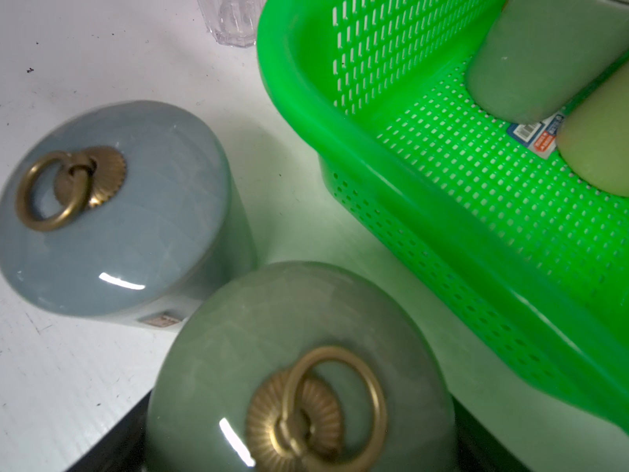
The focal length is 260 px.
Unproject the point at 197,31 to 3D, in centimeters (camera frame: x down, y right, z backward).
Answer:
(-18.3, -11.4, -24.5)

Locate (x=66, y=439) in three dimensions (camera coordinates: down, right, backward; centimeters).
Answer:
(9.7, -12.8, -12.7)

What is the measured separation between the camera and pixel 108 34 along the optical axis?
235 mm

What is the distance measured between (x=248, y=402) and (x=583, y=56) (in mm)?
253

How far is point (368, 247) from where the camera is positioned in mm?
179

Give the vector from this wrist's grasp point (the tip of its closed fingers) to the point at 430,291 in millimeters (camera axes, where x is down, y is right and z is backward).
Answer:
(-17, 78, -76)

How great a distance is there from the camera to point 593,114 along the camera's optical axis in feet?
0.63

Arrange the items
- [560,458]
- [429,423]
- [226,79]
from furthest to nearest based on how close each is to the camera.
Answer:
[226,79] → [560,458] → [429,423]

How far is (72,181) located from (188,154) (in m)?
0.03

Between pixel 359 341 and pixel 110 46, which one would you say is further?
pixel 110 46

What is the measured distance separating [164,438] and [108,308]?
38 mm

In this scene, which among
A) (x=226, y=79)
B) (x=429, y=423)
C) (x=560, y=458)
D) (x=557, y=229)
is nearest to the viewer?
(x=429, y=423)

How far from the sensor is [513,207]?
0.20 m

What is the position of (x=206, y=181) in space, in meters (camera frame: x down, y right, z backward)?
(-0.017, -0.037, -0.087)

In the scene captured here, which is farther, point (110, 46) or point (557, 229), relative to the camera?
point (110, 46)

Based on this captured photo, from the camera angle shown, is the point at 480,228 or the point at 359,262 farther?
the point at 359,262

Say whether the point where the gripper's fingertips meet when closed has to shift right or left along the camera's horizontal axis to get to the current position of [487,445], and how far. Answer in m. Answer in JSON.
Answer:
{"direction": "right", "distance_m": 0.046}

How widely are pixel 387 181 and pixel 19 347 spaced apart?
0.696 feet

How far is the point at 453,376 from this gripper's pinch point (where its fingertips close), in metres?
0.11

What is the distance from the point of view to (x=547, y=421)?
152 millimetres

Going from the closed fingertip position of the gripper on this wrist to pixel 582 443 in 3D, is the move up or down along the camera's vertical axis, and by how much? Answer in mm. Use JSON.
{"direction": "down", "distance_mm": 52}

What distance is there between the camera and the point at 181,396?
6.0cm

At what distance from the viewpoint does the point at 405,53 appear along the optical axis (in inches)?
7.93

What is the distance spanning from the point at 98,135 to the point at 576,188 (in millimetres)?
292

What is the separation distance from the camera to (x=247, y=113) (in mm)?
213

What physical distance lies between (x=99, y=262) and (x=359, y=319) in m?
0.07

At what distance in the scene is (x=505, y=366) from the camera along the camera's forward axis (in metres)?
0.16
